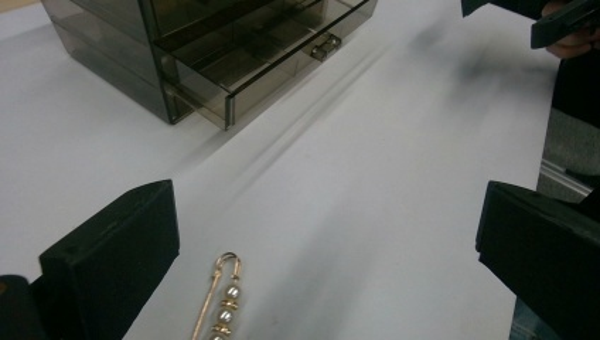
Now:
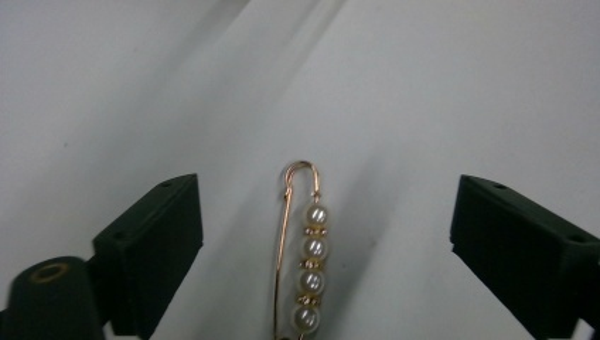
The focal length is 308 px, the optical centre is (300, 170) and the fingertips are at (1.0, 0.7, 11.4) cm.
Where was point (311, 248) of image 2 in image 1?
[222, 316]
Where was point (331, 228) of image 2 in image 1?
[244, 307]
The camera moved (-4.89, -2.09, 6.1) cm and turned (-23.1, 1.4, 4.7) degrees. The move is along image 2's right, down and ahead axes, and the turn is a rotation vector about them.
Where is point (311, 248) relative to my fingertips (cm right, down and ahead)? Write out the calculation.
Same point in image 1: (222, 316)
Lens distortion: small
With the camera's turn undone = (222, 316) rotated by (23.1, -1.4, -4.7) degrees = (228, 188)
Parallax in x = 228 - 311 = -83 px
Pixels from centre = 228 - 300 = -72 px
Depth = (focal length * move right - pixels from centre * move ahead) / parallax = (308 * (-4.89) - (-72) * 6.1) / (-83) = (-1506.12 - (-439.2)) / (-83) = -1066.92 / (-83) = 12.9 cm
Right of the camera = (x - centre x) * depth / focal length = (311 - 300) * 12.9 / 308 = 0.5 cm
Down from the camera = (y - centre y) * depth / focal length = (248 - 170) * 12.9 / 308 = 3.3 cm
From the fingertips = (right, down, depth) - fingertips = (0.5, 3.3, 12.9) - (1.0, 0.7, 11.4) = (-0.5, 2.6, 1.5) cm
Would closing now pinch that exact spot? no
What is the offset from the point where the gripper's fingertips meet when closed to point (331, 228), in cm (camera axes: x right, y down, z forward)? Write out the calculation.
Same point in image 1: (244, 307)
Lens distortion: small
With the camera's turn undone = (244, 307) rotated by (23.1, -1.4, -4.7) degrees = (247, 179)
Parallax in x = 247 - 331 = -84 px
Pixels from centre = 247 - 300 = -53 px
Depth = (focal length * move right - pixels from centre * move ahead) / parallax = (308 * (-4.89) - (-53) * 6.1) / (-84) = (-1506.12 - (-323.3)) / (-84) = -1182.82 / (-84) = 14.1 cm
Right of the camera = (x - centre x) * depth / focal length = (331 - 300) * 14.1 / 308 = 1.4 cm
Down from the camera = (y - centre y) * depth / focal length = (228 - 170) * 14.1 / 308 = 2.7 cm
From the fingertips = (right, down, depth) - fingertips = (1.4, 2.7, 14.1) - (1.0, 0.7, 11.4) = (0.4, 2.0, 2.7) cm
Would closing now pinch that exact spot? no
